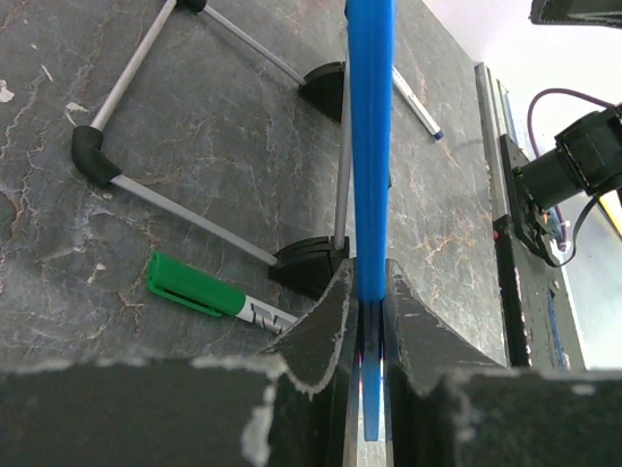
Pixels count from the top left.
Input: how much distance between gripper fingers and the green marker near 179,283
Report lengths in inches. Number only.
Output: 3.5
